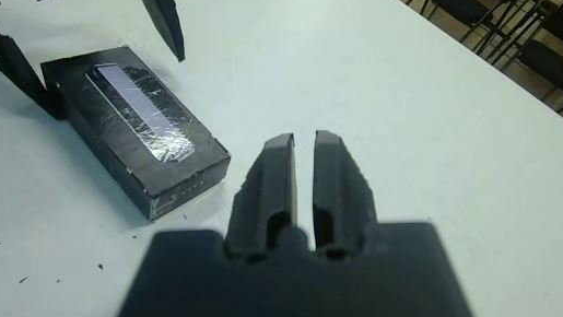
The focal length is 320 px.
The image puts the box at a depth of 19 cm.
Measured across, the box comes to 6 cm.
